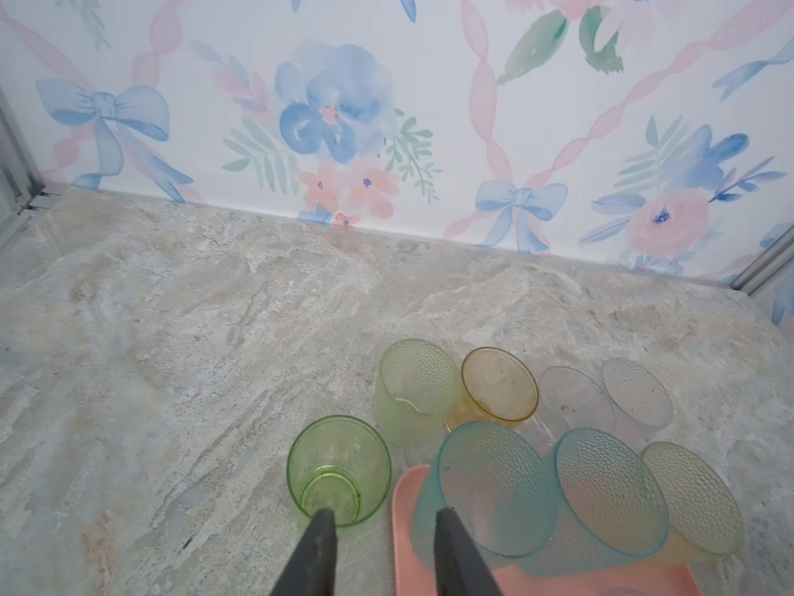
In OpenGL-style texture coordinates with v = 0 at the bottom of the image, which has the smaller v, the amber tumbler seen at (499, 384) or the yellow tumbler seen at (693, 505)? the yellow tumbler
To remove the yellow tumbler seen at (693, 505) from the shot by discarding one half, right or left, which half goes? right
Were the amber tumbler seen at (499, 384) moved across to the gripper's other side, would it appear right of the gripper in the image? no
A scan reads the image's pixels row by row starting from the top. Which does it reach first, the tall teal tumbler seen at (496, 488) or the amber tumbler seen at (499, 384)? the amber tumbler
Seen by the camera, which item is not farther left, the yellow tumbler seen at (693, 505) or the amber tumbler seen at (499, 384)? the yellow tumbler
